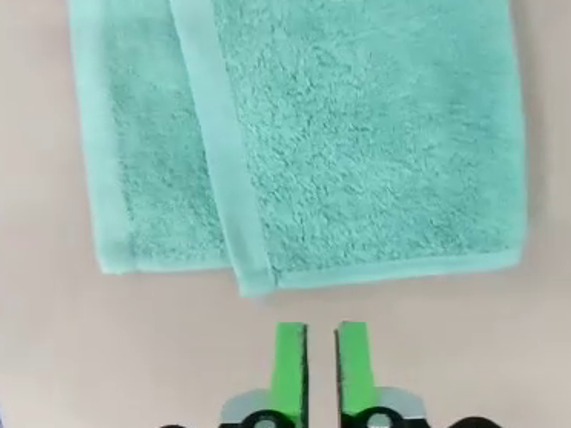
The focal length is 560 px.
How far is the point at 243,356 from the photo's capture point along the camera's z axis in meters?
0.268

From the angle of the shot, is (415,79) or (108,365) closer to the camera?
(415,79)

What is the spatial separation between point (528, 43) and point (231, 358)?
202 mm

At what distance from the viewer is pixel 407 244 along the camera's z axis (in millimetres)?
239

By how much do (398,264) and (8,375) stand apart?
0.792 feet

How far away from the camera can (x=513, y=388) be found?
0.805 feet

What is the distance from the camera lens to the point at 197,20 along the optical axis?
0.236 metres

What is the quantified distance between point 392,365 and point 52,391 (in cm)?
19.6

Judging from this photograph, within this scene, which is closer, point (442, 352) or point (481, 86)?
point (481, 86)

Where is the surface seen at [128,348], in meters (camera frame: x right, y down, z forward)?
(-0.083, 0.071, 0.281)

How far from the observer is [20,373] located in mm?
301

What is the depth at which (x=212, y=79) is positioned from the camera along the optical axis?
0.240 metres

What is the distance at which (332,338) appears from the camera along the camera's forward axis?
0.844 feet

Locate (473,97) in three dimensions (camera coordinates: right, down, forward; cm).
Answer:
(7.8, -4.9, 22.0)

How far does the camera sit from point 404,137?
22.9cm

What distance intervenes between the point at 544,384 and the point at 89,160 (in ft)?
0.811

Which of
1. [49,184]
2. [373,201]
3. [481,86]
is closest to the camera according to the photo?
[481,86]

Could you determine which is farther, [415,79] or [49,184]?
[49,184]

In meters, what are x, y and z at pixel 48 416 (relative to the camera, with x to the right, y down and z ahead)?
(-0.146, 0.123, 0.304)

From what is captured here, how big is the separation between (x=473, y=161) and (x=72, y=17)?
0.199 m

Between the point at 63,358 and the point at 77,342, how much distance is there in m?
0.016

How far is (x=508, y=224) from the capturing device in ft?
0.752

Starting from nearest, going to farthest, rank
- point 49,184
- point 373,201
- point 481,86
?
point 481,86, point 373,201, point 49,184
